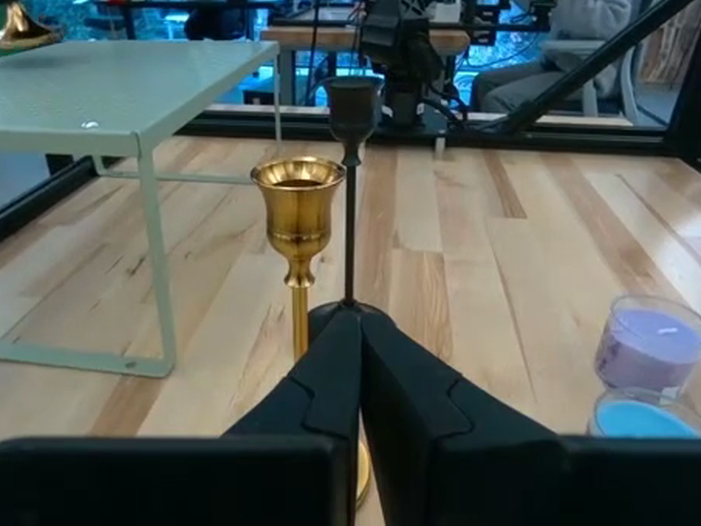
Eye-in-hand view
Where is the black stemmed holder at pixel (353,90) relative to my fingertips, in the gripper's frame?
1.0 cm right, 4.6 cm up, 18.0 cm forward

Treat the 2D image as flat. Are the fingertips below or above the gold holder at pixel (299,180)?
below

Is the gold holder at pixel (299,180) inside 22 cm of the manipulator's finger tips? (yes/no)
yes

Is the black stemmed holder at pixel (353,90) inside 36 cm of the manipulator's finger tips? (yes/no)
yes

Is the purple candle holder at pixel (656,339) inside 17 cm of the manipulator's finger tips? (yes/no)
no

